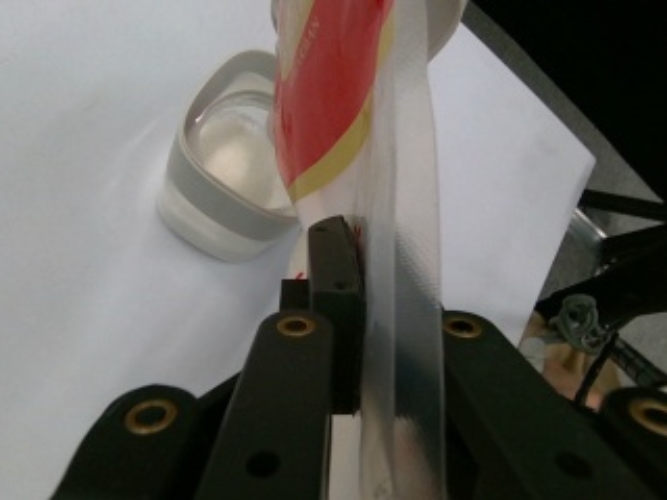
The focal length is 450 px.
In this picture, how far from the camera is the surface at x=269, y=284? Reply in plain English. Approximately 293 millimetres.
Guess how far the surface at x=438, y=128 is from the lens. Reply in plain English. The depth is 388 millimetres.
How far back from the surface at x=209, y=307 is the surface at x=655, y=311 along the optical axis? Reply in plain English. By about 223 millimetres.
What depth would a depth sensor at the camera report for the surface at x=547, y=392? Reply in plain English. Looks like 63 millimetres.
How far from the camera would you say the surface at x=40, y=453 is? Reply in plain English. Approximately 221 millimetres.
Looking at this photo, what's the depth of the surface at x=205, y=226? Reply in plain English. Around 230 millimetres.
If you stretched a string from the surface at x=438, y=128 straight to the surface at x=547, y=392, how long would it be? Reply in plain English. About 352 millimetres.
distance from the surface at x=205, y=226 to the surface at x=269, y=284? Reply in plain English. About 76 millimetres.
